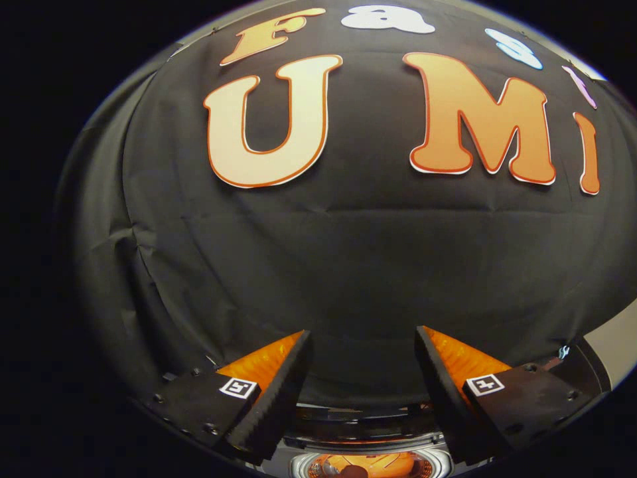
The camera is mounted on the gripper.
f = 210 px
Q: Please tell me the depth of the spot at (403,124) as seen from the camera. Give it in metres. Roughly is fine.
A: Roughly 0.30 m.
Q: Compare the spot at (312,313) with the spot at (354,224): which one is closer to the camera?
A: The spot at (354,224) is closest.
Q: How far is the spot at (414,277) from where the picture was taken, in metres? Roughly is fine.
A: 0.40 m, roughly.
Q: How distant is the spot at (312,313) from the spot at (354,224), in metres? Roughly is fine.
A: Looks like 0.28 m.
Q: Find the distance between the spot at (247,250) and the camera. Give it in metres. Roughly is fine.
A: The camera is 0.47 m from the spot at (247,250).
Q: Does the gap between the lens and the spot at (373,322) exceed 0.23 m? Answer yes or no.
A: Yes
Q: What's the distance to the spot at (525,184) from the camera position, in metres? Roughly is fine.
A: Maybe 0.27 m.
